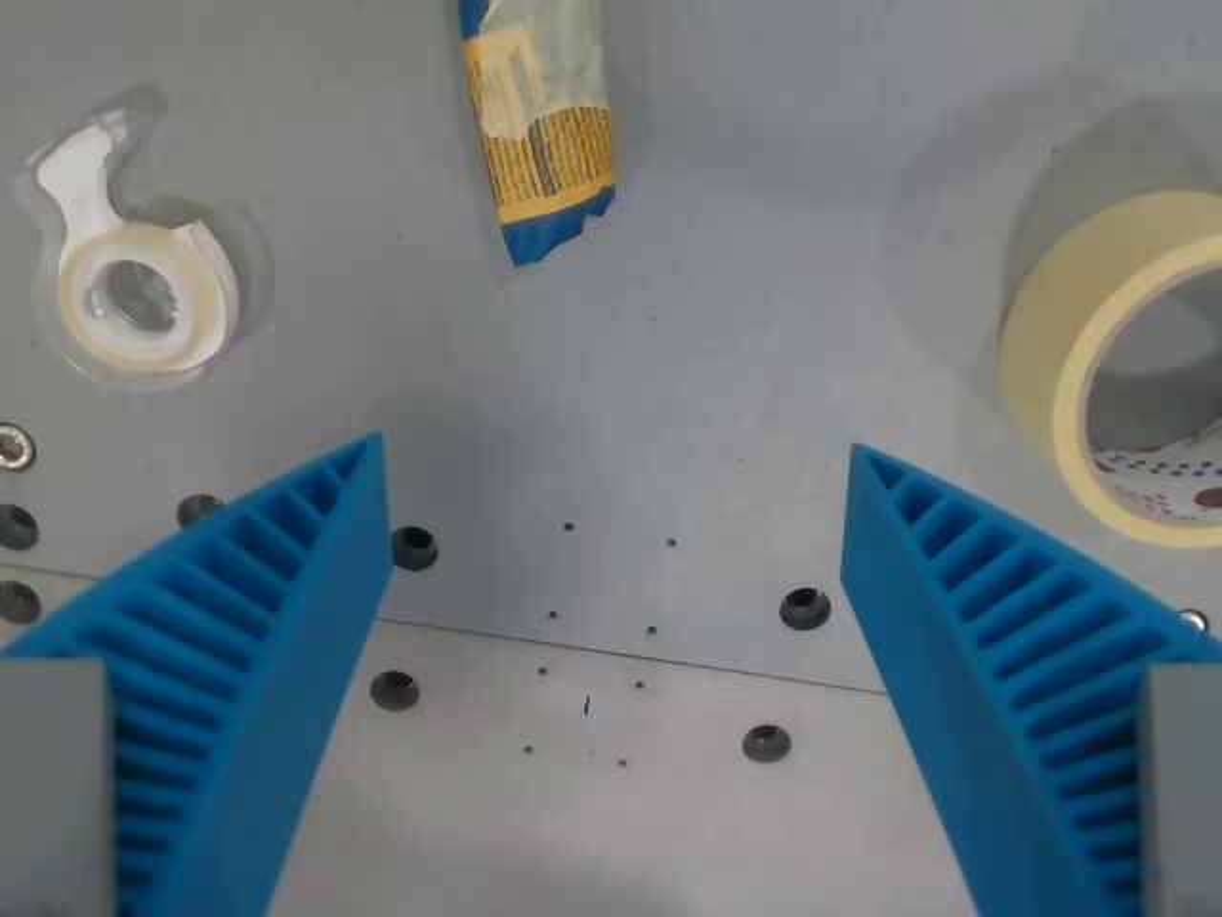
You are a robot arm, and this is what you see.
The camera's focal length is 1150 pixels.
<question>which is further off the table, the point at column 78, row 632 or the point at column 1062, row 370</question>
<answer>The point at column 78, row 632.</answer>
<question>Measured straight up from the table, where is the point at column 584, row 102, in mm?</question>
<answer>25 millimetres.</answer>
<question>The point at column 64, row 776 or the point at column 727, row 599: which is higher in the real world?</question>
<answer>The point at column 64, row 776.</answer>
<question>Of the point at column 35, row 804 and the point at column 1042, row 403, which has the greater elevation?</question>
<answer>The point at column 35, row 804.</answer>
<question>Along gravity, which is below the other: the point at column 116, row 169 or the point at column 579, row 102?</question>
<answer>The point at column 116, row 169.</answer>
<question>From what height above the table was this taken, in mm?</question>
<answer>352 millimetres.</answer>
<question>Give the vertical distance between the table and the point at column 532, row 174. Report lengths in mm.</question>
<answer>32 millimetres.</answer>
